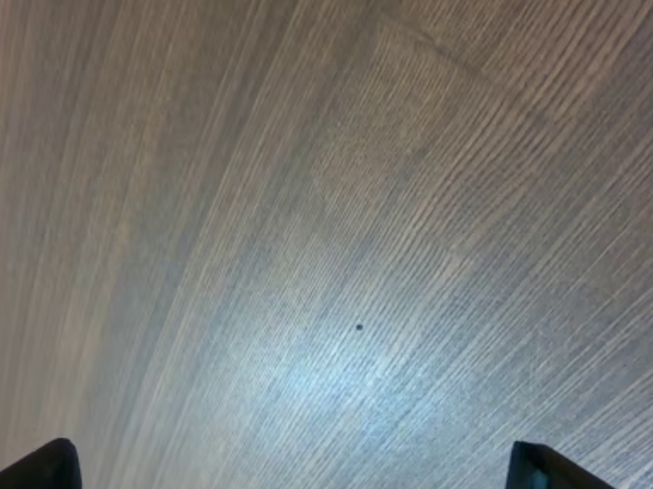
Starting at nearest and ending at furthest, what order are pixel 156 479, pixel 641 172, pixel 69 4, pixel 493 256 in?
pixel 641 172 < pixel 493 256 < pixel 69 4 < pixel 156 479

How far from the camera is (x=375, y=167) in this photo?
11.40 inches

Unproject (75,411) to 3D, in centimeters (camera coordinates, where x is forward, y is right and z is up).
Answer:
(47.3, -22.2, -14.8)

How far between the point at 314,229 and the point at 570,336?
14.2 centimetres

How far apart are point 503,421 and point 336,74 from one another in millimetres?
200

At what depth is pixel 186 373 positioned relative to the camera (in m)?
0.393

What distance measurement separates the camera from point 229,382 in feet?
1.231

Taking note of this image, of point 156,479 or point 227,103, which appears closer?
point 227,103

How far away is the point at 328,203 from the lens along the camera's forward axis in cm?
30.7

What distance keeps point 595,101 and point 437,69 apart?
7.0 cm

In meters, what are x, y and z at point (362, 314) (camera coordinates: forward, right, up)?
(0.313, 0.020, -0.040)

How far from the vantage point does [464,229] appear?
10.82 inches

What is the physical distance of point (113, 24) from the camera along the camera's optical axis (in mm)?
350

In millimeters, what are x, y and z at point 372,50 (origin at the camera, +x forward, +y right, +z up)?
(276, 22, 95)

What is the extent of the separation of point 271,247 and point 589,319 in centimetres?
17.4

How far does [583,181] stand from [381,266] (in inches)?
4.20

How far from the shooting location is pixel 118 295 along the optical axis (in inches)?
16.09

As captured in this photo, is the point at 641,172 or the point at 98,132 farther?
the point at 98,132

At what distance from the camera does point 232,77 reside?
0.317m

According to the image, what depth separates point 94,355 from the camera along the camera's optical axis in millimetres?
441

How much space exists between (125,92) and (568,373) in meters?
0.309

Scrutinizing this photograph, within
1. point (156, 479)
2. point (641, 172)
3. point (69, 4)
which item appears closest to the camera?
point (641, 172)

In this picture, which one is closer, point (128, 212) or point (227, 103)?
point (227, 103)
